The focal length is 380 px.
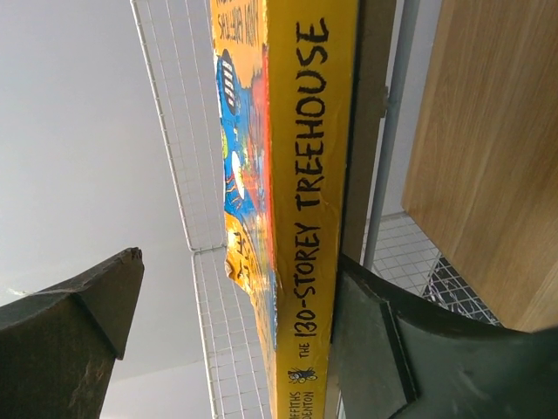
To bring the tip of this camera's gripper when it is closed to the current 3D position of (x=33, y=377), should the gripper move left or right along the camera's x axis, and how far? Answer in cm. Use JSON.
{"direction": "left", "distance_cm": 2.8}

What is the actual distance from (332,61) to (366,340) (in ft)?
0.222

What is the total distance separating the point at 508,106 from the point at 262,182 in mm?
228

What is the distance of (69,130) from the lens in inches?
18.29

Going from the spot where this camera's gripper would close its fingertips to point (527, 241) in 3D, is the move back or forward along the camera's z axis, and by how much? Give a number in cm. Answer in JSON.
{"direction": "forward", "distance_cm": 12.2}

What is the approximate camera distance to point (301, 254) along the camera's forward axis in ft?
0.351

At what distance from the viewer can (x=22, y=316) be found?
7.6 centimetres

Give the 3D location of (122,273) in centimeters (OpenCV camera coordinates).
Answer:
(-5.2, 2.1, 12.2)

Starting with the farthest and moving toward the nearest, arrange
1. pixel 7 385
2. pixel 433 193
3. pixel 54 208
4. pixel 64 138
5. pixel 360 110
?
pixel 54 208, pixel 64 138, pixel 433 193, pixel 360 110, pixel 7 385

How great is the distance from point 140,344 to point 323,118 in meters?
0.815

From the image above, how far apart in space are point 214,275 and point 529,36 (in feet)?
0.964

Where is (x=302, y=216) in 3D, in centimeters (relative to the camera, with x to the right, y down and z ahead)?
(0.6, 0.2, 10.1)

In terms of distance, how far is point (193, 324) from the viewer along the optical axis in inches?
30.88

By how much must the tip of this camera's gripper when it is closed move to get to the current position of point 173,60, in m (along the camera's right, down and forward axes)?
(-0.058, -0.127, 0.122)

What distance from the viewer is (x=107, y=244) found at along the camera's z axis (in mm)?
593

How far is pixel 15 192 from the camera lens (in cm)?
49.2

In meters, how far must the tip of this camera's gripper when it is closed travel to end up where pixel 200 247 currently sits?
0.244

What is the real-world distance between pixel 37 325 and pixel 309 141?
0.236 ft

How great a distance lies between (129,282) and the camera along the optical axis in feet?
0.429

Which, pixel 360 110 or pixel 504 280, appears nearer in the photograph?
pixel 360 110

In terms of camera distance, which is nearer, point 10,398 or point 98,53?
point 10,398

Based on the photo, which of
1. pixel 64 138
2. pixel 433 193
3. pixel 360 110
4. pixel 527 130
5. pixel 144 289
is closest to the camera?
pixel 360 110

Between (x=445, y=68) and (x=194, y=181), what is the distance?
22.7 cm

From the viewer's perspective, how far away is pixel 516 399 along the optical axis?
51mm

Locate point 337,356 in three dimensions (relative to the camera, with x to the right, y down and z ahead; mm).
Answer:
(19, 48, 126)

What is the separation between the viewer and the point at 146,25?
0.253 m

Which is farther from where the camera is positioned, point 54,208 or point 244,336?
point 54,208
